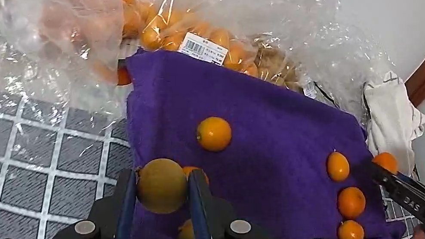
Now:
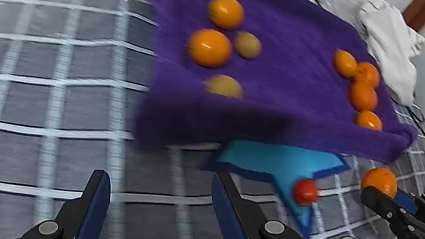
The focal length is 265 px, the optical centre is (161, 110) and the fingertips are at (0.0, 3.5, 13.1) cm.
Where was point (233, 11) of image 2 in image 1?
[220, 134]
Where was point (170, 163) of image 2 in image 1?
out of view
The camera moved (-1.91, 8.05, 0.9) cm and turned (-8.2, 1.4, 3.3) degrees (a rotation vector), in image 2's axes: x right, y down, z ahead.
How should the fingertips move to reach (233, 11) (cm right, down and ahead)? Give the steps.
Match in image 1: (220, 134)
Lens distortion: too large to triangulate
Depth: about 23.7 cm
Right of the camera: about 7.0 cm
Down from the camera: about -9.5 cm
From the fingertips = (right, down, depth) - fingertips = (7.0, -9.5, 23.7) - (0.0, 3.5, 13.1) = (7.0, -13.0, 10.6) cm
Would closing now pinch that exact spot? no
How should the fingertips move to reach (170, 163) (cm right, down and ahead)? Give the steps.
Match in image 1: out of view, so can't triangulate
Depth: about 17.2 cm
Right of the camera = (x - centre x) * depth / focal length = (170 - 161) * 17.2 / 265 = 0.6 cm
Down from the camera = (y - centre y) * depth / focal length = (163 - 110) * 17.2 / 265 = 3.4 cm
From the fingertips = (right, down, depth) - fingertips = (0.6, 3.4, 17.2) - (0.0, 3.5, 13.1) = (0.6, -0.1, 4.1) cm
Would closing now pinch that exact spot? no
